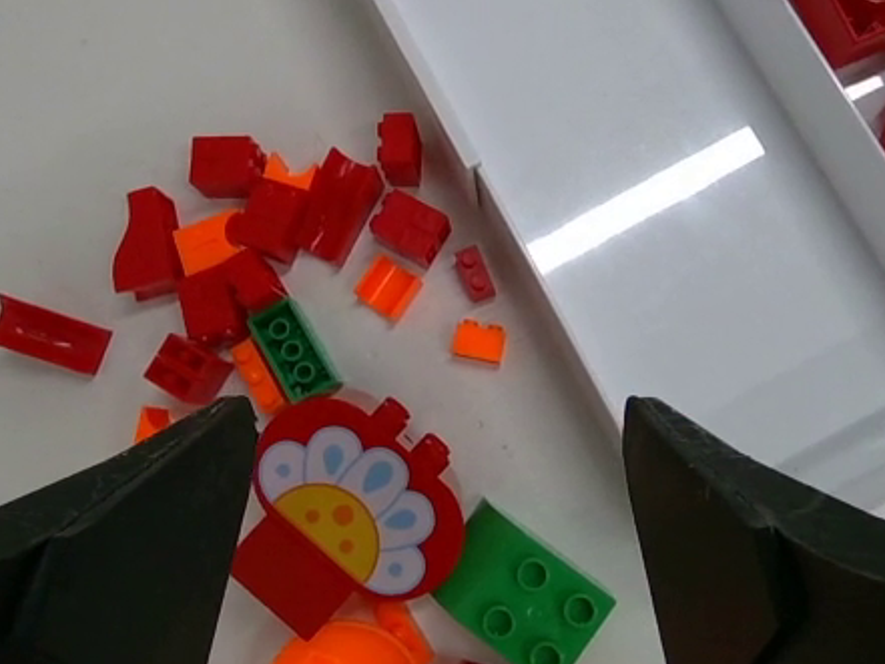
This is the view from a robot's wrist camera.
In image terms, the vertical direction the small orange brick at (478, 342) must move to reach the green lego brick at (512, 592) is down.
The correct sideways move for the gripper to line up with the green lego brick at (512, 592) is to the right.
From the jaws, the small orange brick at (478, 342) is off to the right as seen in the photo.
